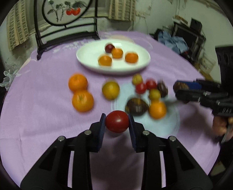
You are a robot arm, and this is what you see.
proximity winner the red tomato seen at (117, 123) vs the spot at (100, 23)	the red tomato seen at (117, 123)
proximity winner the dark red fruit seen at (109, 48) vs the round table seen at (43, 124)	the round table
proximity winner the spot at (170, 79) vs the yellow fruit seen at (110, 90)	the yellow fruit seen at (110, 90)
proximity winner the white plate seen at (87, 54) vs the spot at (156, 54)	the white plate seen at (87, 54)
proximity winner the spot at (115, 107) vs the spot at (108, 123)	the spot at (108, 123)
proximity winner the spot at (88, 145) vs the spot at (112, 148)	the spot at (88, 145)
